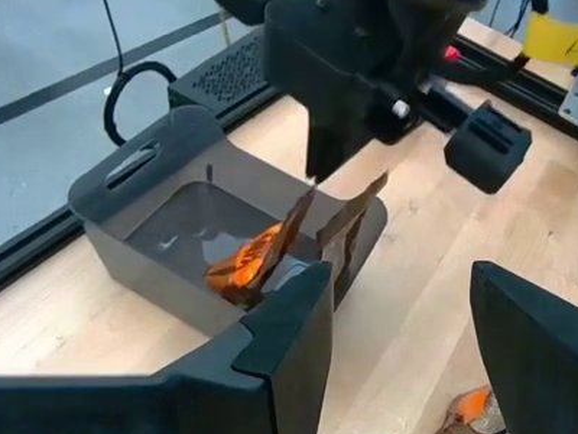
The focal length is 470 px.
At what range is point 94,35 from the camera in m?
1.98

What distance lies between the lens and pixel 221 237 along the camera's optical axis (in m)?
0.42

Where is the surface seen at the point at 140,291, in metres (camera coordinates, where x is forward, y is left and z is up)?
(0.368, 0.108, -0.055)

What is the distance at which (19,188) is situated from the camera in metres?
1.48

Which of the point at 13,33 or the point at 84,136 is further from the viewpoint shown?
the point at 13,33

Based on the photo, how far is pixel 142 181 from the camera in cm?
40.1

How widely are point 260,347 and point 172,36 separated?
2.18 metres

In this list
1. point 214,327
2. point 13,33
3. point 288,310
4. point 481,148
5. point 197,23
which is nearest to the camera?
point 288,310

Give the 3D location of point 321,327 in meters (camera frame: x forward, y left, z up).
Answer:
(0.090, -0.006, -0.021)

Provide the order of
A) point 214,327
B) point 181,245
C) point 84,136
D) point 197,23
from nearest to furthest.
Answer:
point 214,327, point 181,245, point 84,136, point 197,23

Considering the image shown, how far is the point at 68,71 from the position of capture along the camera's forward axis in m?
1.83

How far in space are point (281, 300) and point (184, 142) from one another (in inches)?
13.64

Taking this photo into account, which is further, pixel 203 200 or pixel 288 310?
pixel 203 200

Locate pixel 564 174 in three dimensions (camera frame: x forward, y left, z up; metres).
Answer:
(0.527, -0.335, 0.052)

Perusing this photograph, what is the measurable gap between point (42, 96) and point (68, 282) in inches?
62.37

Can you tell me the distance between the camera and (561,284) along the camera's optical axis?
424 mm

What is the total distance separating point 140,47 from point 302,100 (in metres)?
1.99

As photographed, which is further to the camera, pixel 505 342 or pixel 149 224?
pixel 149 224

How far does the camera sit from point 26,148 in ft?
5.18

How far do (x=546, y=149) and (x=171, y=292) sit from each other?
1.576 ft

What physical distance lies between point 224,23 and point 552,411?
7.526 ft

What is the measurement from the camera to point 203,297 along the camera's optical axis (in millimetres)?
306

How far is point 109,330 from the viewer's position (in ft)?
1.18
